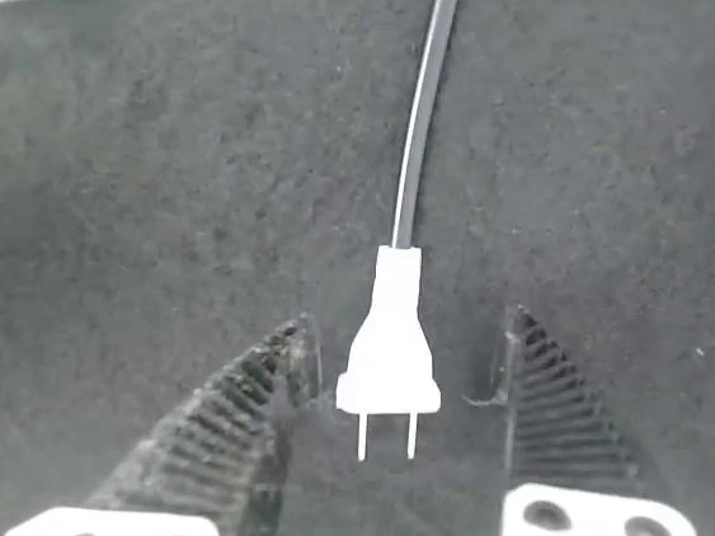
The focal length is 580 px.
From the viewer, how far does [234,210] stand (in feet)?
0.443

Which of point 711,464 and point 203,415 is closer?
point 203,415

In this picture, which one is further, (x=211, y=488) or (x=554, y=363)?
(x=554, y=363)

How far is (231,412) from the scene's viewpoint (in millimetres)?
97

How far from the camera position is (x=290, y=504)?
0.161 meters

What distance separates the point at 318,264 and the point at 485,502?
83 mm

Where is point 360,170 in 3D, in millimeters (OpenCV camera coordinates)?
(1, -22, 133)

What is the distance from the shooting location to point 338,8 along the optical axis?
0.400 feet

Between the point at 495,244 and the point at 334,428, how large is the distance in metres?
0.064

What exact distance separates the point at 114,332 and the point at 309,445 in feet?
0.189

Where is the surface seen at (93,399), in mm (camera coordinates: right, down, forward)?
(-68, 34, 151)

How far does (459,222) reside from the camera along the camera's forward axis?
0.450 ft

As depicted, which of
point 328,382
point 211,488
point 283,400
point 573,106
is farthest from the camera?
point 328,382

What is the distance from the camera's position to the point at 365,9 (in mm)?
122

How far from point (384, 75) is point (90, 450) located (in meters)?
0.122

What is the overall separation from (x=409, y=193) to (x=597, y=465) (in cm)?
7.1

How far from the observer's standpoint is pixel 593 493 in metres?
0.081

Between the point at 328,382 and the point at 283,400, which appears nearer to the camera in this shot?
the point at 283,400

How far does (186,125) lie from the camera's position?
12.9cm

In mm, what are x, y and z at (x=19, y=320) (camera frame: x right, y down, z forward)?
(-82, 13, 143)

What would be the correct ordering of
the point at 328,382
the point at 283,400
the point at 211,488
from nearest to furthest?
the point at 211,488
the point at 283,400
the point at 328,382

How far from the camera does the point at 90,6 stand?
0.121m
